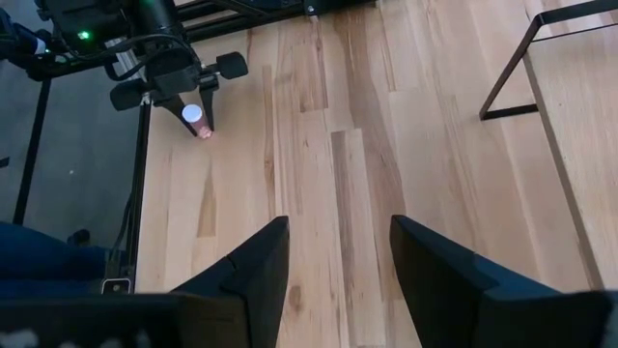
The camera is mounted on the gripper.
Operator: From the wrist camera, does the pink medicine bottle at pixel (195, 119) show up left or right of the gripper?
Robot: Left.
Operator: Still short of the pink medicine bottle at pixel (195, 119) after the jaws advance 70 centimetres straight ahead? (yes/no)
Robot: No.
